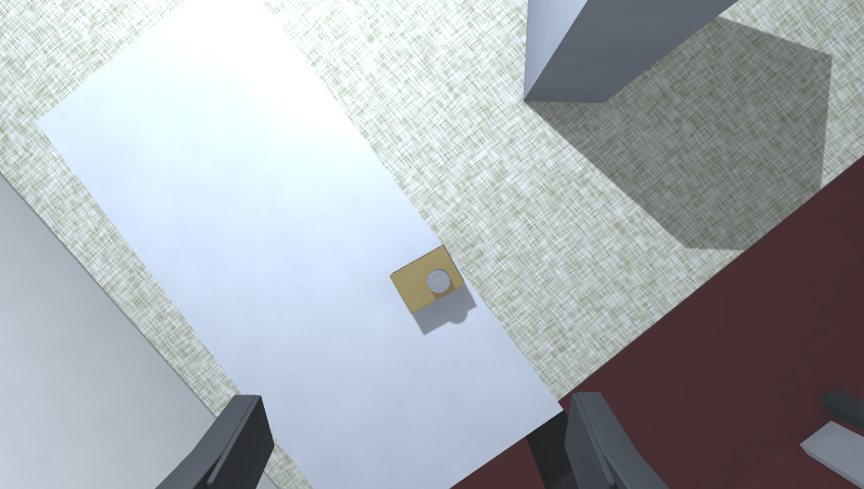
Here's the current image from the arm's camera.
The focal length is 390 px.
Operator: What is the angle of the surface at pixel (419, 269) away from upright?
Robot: About 90 degrees
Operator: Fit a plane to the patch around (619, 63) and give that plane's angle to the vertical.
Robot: About 0 degrees
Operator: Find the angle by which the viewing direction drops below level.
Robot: About 86 degrees
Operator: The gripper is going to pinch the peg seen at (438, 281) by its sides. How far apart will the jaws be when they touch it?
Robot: About 2.2 cm
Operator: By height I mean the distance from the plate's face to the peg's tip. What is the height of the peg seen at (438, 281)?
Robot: About 1.2 cm
